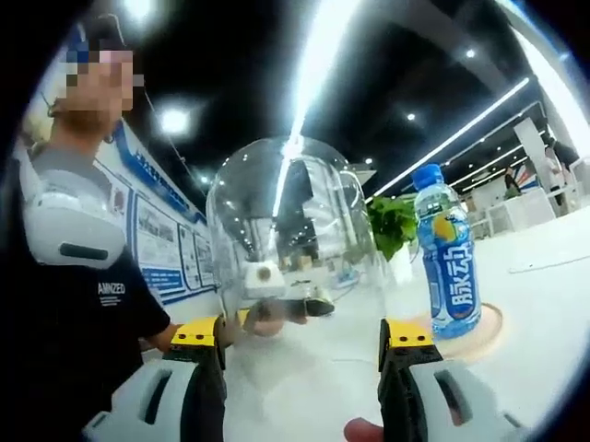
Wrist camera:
I'm wondering how far the green plant at (391, 221) is from the bottle at (448, 259).
The distance separating the bottle at (448, 259) and the green plant at (391, 221) is roughly 42.2 cm.
At what distance from the camera does the bottle at (448, 259) appear?
From the viewpoint of this photo, the bottle at (448, 259) is 15.9 cm away.
Looking at this photo, what's the depth of the green plant at (391, 221)?
The picture puts the green plant at (391, 221) at a depth of 56.0 cm.
Which object, the spot at pixel (186, 113) or the spot at pixel (430, 260), has more distance to the camera?
Between the spot at pixel (186, 113) and the spot at pixel (430, 260), the one lying at greater depth is the spot at pixel (186, 113).
For this image, determine the depth of the spot at pixel (436, 188).
The camera depth at the spot at pixel (436, 188) is 18.0 cm.
